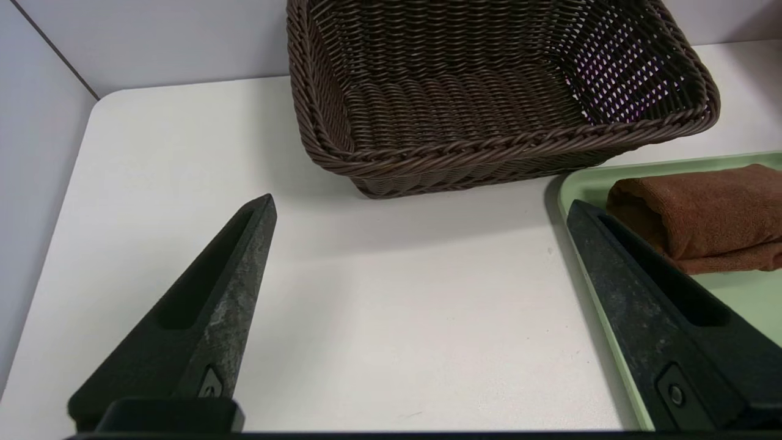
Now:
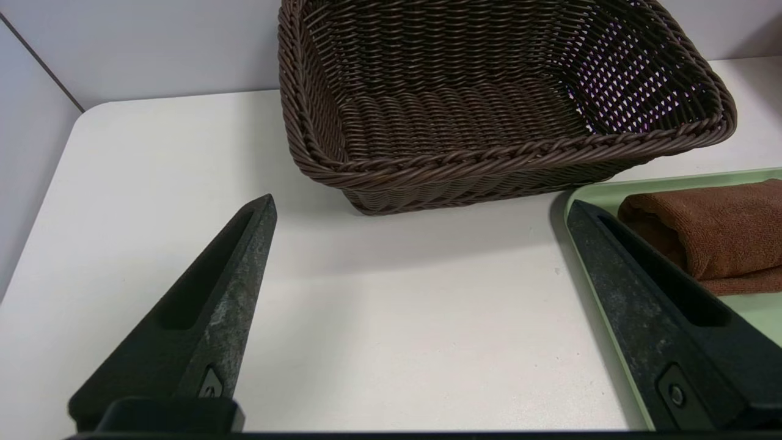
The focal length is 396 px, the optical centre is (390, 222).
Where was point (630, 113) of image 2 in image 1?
[623, 101]
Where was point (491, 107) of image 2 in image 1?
[490, 93]
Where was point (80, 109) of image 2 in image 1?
[96, 97]
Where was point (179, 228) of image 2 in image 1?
[196, 211]
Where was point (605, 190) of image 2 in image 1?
[597, 174]
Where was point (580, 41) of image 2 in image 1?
[578, 29]
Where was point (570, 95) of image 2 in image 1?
[568, 81]
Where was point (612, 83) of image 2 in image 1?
[607, 71]
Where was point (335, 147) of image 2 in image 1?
[341, 135]
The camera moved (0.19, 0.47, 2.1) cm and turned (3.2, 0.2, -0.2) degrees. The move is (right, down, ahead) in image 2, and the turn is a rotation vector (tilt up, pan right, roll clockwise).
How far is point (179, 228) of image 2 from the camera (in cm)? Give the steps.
Match in image 1: (196, 211)
Lens distortion: small
With the camera's turn undone = (196, 211) rotated by (-3.2, -0.2, 0.2) degrees = (194, 232)
Shift in x = 194 - 179 = 15 px
Pixels from centre = 194 - 390 = -196 px
Depth = (focal length * move right - pixels from centre * move ahead) / shift = (396 * 0.19 - (-196) * 2.1) / 15 = (75.24 - (-411.6)) / 15 = 486.84 / 15 = 32.5 cm
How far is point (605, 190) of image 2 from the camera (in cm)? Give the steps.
Match in image 1: (597, 174)
Lens distortion: small
With the camera's turn undone = (597, 174) rotated by (-3.2, -0.2, 0.2) degrees = (594, 197)
Shift in x = 594 - 605 = -11 px
Pixels from centre = 594 - 390 = 204 px
Depth = (focal length * move right - pixels from centre * move ahead) / shift = (396 * 0.19 - 204 * 2.1) / (-11) = (75.24 - 428.4) / (-11) = -353.16 / (-11) = 32.1 cm
